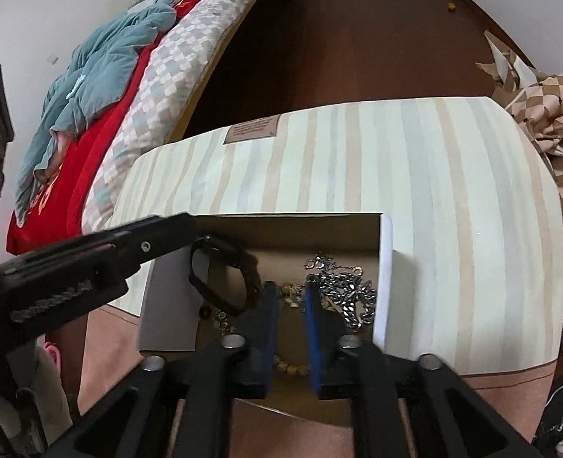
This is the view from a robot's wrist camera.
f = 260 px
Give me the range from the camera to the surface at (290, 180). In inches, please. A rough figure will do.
Maybe 10 in.
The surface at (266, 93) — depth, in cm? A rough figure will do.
It's 102 cm away.
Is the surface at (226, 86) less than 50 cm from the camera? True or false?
False.
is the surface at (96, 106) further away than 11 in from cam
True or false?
True.
